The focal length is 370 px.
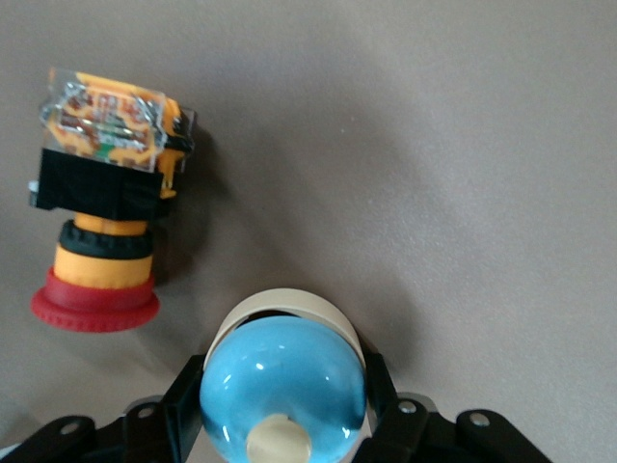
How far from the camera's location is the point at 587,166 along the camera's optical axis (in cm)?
13.2

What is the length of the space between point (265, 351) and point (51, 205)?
78 mm

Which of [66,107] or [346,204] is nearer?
[66,107]

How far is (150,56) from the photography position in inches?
5.07

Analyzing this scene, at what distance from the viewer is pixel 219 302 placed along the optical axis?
0.147 meters

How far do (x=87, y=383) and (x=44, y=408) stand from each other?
0.078ft

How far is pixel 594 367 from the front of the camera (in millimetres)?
148

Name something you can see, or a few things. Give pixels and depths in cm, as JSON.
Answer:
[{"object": "blue bell", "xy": [282, 387], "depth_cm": 11.5}]

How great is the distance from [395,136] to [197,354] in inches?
4.55

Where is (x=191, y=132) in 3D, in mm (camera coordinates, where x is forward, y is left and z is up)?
(133, 43, 36)

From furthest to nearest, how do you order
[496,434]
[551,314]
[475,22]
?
[551,314]
[475,22]
[496,434]

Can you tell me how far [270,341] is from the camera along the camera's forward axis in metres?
0.119

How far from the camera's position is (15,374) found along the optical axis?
0.515 feet

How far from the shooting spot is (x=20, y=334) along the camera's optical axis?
153 millimetres

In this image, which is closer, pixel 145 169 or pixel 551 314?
pixel 145 169

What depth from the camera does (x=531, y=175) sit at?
133 millimetres

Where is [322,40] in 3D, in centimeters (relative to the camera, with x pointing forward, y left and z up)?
(12.6, -0.4, 6.6)

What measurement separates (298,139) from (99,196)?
0.067 metres
